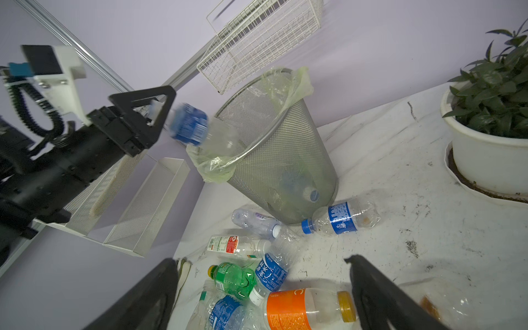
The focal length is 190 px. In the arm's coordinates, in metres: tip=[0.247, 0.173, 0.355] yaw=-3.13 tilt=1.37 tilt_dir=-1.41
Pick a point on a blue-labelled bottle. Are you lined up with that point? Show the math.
Blue-labelled bottle: pixel (191, 127)
Spot straight below the gripper: below the picture
Offset right in the picture ≈ -0.127 m
Offset up in the picture ≈ 0.228 m
Picture right, in the arm's axes = (cos(yaw), sin(yaw)) = (cos(-3.13), sin(-3.13)) = (-1.000, -0.012)
Picture up, in the arm's axes = (-sin(yaw), cos(yaw)) = (0.012, -1.000)
Move = offset right * picture right + offset up * picture up = -0.127 * (-1.000, -0.012) + 0.228 * (0.012, -1.000) = (0.130, -0.226) m
Goal = tip + move = (0.247, 0.173) + (0.130, -0.226) = (0.377, -0.053) m
Distance to move = sqrt(0.130^2 + (-0.226)^2) = 0.261 m
Lined up (within 0.02 m)? 0.261 >= 0.02, so no
